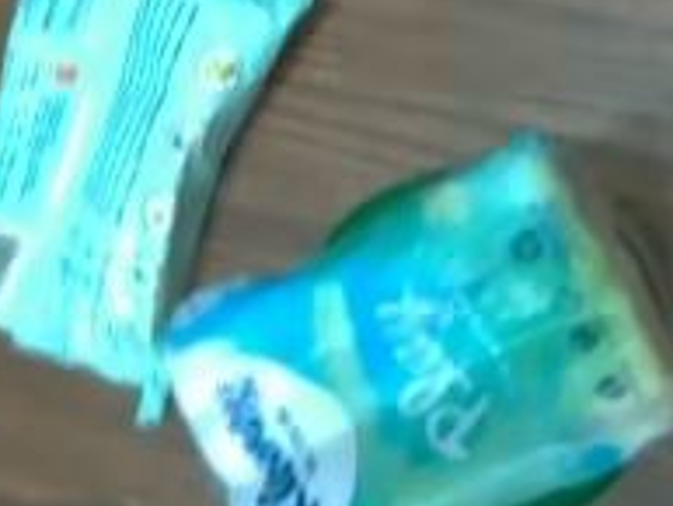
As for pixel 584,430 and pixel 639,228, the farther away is pixel 639,228.
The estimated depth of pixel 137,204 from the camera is 28 cm.
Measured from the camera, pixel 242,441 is 19 cm away.
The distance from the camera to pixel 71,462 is 33 cm.
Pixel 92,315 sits 30 cm from the camera.
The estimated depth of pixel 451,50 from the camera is 29 cm.
